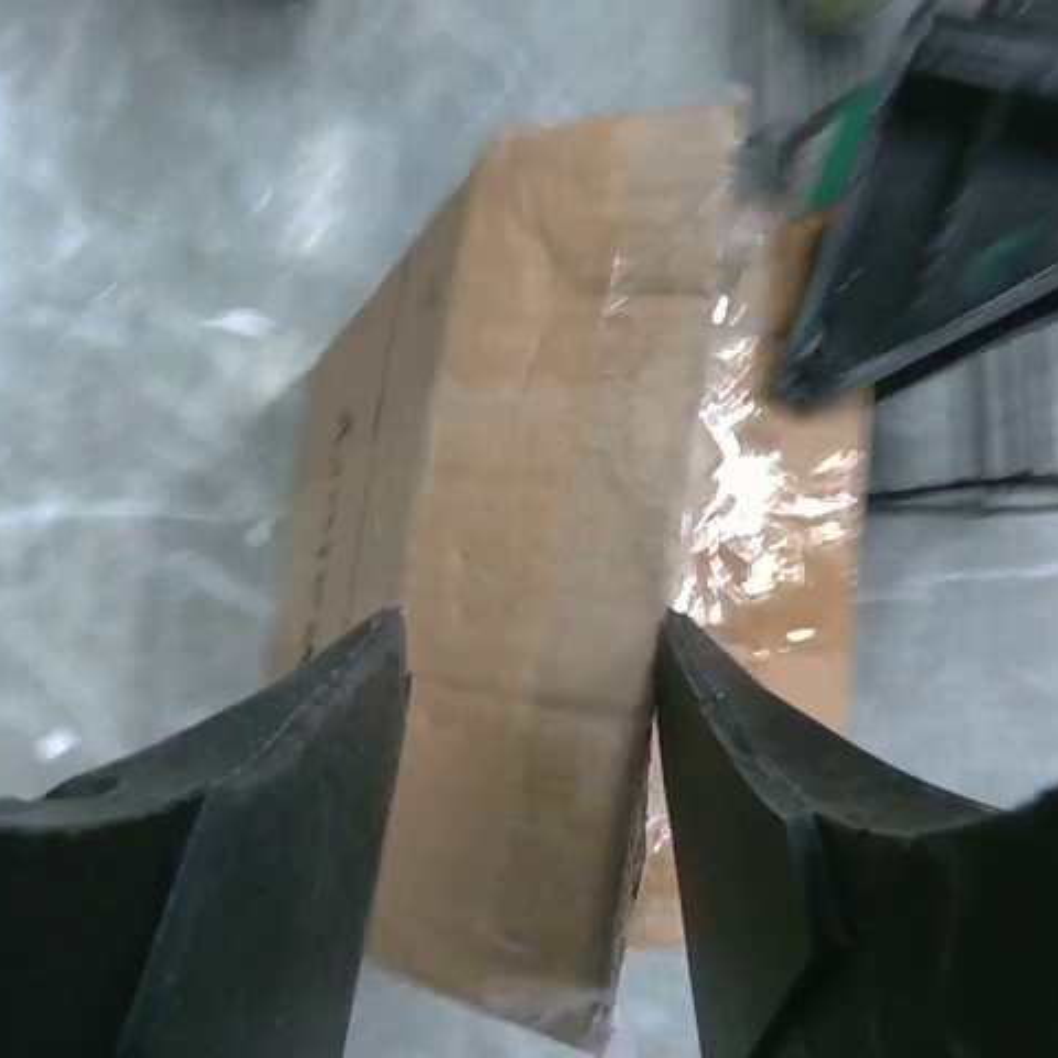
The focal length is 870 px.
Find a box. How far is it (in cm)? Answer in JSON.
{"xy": [541, 532], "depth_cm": 15.1}
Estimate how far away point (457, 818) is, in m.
0.143
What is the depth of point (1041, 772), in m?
0.599
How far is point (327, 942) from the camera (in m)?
0.100
